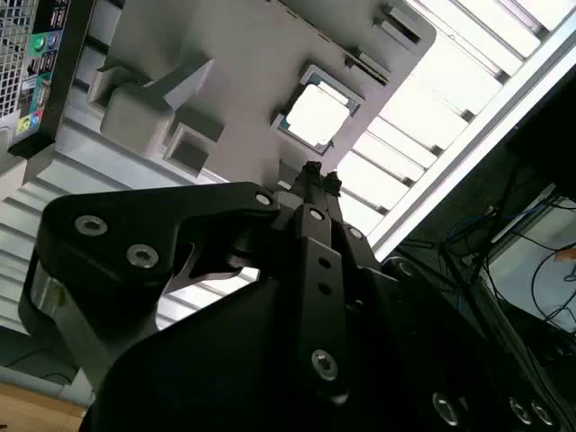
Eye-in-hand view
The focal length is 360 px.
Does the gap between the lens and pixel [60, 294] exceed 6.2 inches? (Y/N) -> N
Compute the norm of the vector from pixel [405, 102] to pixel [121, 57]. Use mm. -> 244 millimetres
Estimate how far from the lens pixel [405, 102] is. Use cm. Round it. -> I'd estimate 31 centimetres.
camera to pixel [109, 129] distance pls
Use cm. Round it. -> About 18 centimetres.
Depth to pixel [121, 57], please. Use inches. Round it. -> It's roughly 12 inches from the lens.
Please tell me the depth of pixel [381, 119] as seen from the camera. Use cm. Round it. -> It's 32 centimetres away.
